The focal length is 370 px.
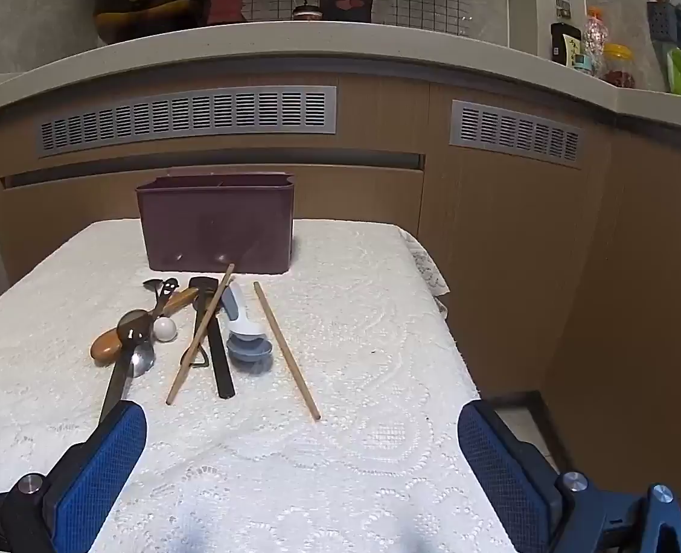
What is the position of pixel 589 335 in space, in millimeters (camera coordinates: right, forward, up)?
(546, 670, -120)

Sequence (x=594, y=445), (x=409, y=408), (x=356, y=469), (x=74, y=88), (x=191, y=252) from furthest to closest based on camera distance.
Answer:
(x=594, y=445) → (x=74, y=88) → (x=191, y=252) → (x=409, y=408) → (x=356, y=469)

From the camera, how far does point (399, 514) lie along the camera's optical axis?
0.569ft

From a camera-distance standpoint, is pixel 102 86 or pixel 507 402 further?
pixel 507 402

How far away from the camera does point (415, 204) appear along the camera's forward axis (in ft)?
2.049

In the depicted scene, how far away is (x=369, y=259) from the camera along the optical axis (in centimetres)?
48.2

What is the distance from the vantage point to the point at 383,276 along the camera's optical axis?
439 millimetres

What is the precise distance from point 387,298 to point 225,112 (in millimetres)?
400

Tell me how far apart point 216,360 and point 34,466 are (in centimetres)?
16.7

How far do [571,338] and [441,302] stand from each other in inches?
13.81

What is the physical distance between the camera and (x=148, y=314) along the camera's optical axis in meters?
0.302

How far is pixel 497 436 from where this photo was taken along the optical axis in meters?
0.087

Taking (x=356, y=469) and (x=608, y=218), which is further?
(x=608, y=218)

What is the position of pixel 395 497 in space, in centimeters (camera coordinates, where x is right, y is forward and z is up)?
(3.4, 18.3, -12.5)

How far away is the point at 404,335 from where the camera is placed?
333 millimetres

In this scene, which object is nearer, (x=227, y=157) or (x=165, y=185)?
(x=165, y=185)

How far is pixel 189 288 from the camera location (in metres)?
0.372

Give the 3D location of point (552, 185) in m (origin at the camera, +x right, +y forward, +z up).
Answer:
(0.408, 0.612, 0.176)

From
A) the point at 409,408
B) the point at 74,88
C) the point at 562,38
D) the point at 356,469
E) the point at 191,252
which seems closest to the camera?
the point at 356,469

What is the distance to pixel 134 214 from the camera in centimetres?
60.3

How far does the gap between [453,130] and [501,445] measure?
0.585m

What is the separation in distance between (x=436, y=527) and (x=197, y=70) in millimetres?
649

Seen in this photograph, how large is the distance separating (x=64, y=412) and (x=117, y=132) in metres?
0.525
